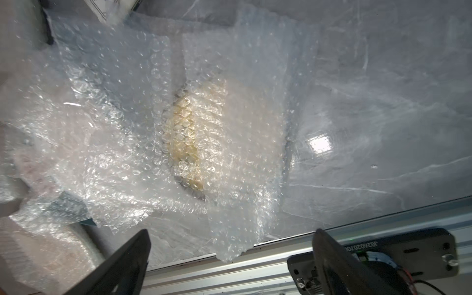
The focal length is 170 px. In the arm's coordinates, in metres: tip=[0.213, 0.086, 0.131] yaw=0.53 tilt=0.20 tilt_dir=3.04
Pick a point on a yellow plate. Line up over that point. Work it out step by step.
Yellow plate: pixel (186, 143)
Spot straight below the gripper: (249, 153)
Error right in the image ≈ -0.069 m
Error up in the image ≈ 0.019 m
Image right, in the arm's axes = (cos(yaw), sin(yaw)) = (cos(0.53), sin(0.53)) = (0.863, 0.506)
Image up, in the arm's axes = (-sin(yaw), cos(yaw)) = (-0.506, 0.863)
Move = error right * image right + error up * image up = -0.069 * (0.863, 0.506) + 0.019 * (-0.506, 0.863) = (-0.069, -0.019) m
New position = tip + move = (0.213, 0.086) + (-0.069, -0.019) = (0.144, 0.067) m
Length of the move = sqrt((-0.069)^2 + (-0.019)^2) = 0.072 m
Lined up before moving (within 0.02 m)? 0.072 >= 0.02, so no
